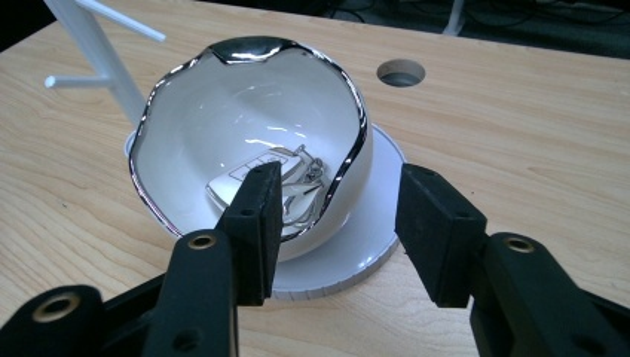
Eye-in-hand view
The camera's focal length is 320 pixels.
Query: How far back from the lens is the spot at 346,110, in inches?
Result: 7.2in
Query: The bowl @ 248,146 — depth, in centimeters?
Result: 23.3cm
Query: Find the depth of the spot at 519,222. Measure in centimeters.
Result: 22.1cm
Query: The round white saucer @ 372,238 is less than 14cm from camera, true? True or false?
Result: False
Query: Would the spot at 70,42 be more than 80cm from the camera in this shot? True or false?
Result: False
